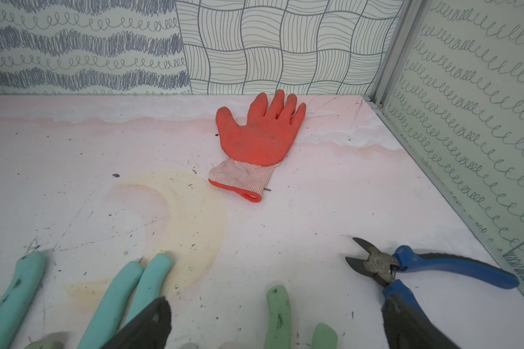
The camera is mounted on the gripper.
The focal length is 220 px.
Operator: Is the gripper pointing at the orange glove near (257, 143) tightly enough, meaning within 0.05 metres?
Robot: yes
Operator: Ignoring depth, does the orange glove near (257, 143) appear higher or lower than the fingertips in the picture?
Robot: higher
